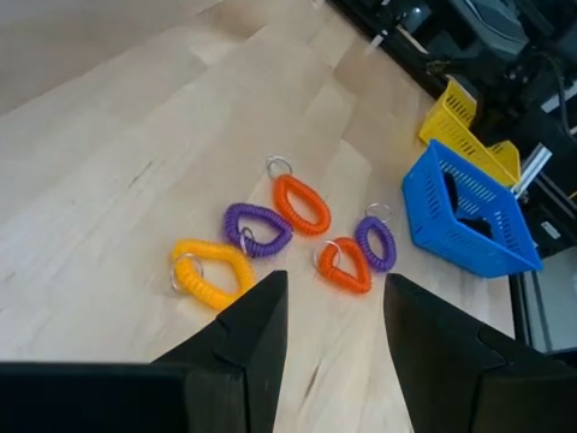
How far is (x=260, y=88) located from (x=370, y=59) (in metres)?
0.299

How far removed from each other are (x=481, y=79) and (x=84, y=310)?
54.2 cm

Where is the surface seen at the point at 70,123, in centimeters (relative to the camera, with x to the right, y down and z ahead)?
(-14.6, -6.2, 26.4)

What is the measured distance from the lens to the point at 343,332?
31.0 cm

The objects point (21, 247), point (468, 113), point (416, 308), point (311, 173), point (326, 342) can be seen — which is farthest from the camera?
point (468, 113)

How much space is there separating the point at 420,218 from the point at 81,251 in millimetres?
329

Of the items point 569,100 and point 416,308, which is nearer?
point 416,308

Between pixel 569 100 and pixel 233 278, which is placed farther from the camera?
pixel 569 100

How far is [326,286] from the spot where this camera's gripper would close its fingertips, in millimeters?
223

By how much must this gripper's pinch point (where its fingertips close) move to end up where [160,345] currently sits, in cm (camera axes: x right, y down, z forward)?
(-8.4, 5.1, 11.0)

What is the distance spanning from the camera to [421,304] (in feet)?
0.274

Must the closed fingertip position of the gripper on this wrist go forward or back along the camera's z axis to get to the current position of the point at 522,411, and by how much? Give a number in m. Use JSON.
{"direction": "back", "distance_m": 0.060}

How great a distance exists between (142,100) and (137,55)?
0.056 metres

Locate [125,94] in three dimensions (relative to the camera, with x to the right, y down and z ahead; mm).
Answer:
(-128, -96, 310)

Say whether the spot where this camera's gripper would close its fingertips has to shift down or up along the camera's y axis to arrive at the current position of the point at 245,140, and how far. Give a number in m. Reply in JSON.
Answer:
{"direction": "up", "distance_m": 0.094}

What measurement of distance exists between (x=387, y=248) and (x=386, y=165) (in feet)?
0.493

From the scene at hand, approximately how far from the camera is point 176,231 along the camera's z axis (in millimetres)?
268

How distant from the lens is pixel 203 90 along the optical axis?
0.374m

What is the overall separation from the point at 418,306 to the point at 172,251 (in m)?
0.196

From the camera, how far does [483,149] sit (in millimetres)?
502

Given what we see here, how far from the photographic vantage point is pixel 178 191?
11.34 inches

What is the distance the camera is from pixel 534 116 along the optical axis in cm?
51.1

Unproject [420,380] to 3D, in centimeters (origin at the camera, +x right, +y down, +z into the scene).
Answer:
(2.7, 3.4, 8.0)

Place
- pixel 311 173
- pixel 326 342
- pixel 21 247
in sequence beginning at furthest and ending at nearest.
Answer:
pixel 311 173, pixel 326 342, pixel 21 247

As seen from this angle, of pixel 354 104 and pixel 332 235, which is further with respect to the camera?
pixel 354 104

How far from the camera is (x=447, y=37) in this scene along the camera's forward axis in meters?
0.914

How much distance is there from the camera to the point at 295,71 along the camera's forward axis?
0.511 m
